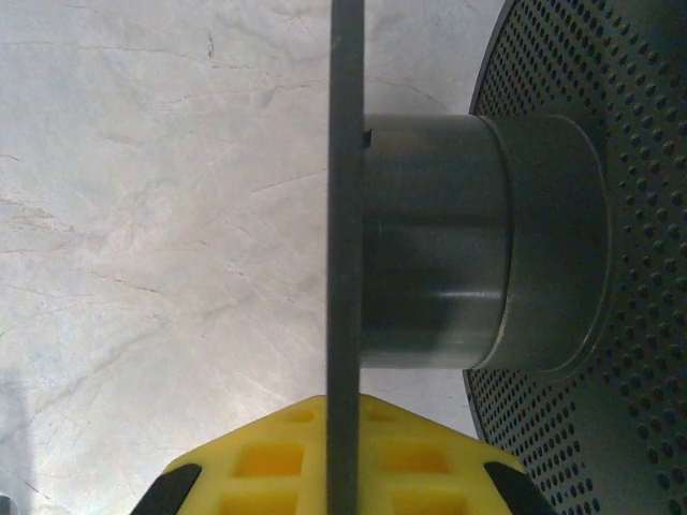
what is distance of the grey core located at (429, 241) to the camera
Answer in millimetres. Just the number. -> 101
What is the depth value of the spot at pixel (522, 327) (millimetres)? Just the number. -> 104
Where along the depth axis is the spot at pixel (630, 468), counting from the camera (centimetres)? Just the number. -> 9
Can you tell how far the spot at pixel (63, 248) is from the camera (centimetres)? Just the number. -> 24
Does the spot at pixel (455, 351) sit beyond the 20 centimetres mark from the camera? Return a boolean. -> False
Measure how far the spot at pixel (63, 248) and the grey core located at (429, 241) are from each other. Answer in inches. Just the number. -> 9
